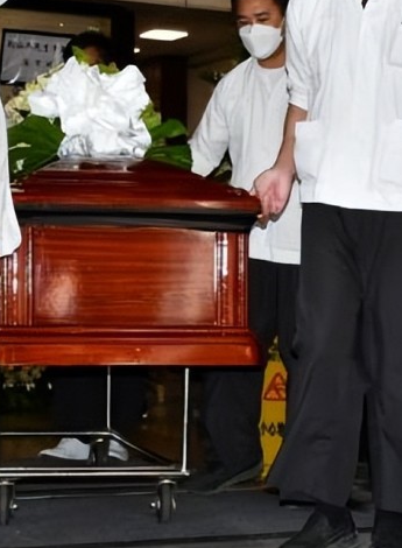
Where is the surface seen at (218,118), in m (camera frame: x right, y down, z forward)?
(0.07, -0.60, 5.70)

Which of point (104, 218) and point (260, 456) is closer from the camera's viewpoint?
point (104, 218)

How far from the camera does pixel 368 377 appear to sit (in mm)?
4344

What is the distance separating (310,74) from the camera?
4.48 meters

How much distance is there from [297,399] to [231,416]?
1263 millimetres

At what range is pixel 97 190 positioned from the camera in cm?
431

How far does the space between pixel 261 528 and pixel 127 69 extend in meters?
1.57

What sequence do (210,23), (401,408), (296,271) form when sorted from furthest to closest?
(210,23) → (296,271) → (401,408)

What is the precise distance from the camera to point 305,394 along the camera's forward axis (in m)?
4.27

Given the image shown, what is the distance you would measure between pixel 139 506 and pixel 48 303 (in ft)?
3.89

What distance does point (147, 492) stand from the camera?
18.1ft

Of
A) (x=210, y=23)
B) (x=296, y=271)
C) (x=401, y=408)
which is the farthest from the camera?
(x=210, y=23)

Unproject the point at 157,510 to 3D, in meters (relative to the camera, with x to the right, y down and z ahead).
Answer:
(-0.15, 0.79, 4.99)

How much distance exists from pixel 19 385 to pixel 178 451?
1.96 m

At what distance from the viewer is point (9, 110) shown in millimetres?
5085

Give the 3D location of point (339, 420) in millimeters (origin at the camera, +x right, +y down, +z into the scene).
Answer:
(401, 423, 4286)

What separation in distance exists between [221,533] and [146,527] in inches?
10.6

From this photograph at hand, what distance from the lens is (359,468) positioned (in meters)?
6.04

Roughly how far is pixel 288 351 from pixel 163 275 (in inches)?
41.5

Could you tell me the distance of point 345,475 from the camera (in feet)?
14.1

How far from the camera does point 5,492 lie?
15.8 ft

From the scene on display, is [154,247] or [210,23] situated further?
[210,23]
